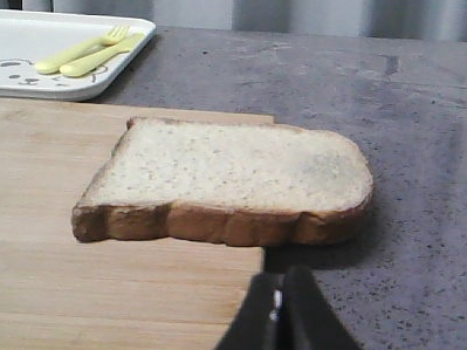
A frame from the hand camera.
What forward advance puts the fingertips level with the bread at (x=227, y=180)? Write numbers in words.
sixteen centimetres
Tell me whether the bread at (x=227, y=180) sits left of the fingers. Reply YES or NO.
YES
